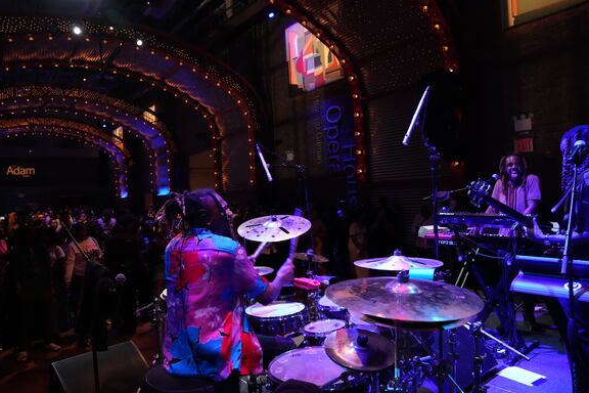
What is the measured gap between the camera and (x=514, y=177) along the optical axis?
505cm

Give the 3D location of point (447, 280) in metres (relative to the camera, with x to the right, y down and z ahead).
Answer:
(1.39, 0.77, 3.81)

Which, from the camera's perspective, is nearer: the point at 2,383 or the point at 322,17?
the point at 2,383

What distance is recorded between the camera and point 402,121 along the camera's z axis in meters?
8.04

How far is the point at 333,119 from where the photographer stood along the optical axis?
9.69 meters

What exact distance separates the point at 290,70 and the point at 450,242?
25.5 ft

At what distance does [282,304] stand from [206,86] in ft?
31.1

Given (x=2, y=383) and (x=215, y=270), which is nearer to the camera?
(x=215, y=270)

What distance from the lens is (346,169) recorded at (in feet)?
31.0

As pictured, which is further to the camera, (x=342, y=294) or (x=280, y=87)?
(x=280, y=87)

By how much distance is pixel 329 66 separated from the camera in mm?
9981

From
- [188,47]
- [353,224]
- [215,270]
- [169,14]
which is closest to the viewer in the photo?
[215,270]

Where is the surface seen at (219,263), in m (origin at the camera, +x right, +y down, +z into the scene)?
(-0.44, 0.39, 2.42)

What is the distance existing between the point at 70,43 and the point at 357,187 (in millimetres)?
7596

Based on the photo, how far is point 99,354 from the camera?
137 inches

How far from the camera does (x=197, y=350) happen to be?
2349mm

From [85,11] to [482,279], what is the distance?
16899mm

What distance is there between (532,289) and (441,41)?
472 centimetres

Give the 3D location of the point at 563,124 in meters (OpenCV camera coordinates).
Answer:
(3.77, -1.01, 5.84)

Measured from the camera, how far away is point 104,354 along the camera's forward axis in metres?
3.47

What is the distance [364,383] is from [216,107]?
11501mm

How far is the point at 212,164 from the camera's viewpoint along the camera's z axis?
53.7 ft

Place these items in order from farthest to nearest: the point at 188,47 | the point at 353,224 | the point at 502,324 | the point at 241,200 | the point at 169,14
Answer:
the point at 169,14
the point at 241,200
the point at 188,47
the point at 353,224
the point at 502,324
